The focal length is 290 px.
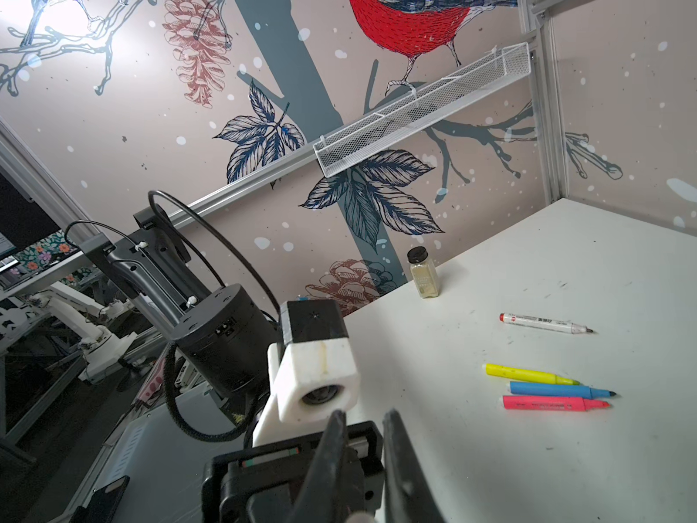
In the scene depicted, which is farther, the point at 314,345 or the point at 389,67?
the point at 389,67

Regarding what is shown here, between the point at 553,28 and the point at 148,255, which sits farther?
the point at 553,28

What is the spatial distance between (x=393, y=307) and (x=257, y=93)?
51.2 cm

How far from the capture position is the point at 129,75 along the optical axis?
55.5cm

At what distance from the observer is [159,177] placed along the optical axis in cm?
62.6

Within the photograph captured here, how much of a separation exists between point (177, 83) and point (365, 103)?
0.365 meters

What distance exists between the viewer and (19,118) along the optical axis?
554 millimetres

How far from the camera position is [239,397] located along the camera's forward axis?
222mm

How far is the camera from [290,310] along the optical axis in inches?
5.72

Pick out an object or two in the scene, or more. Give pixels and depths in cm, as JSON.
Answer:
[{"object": "pink pen", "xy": [555, 404], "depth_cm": 36.5}, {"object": "white pen", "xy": [544, 323], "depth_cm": 45.9}, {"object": "yellow pen", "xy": [531, 375], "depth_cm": 40.5}]

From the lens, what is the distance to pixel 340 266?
76.2 cm

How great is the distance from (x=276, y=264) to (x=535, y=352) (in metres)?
0.564

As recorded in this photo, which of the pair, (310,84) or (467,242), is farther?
(467,242)

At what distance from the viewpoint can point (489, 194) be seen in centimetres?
75.0

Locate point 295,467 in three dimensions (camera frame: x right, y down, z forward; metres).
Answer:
(-0.027, 0.102, 0.159)

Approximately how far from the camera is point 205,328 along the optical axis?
0.203 metres

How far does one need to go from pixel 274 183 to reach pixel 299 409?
59.4cm

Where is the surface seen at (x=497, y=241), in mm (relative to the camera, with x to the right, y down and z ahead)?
(365, -47, 695)
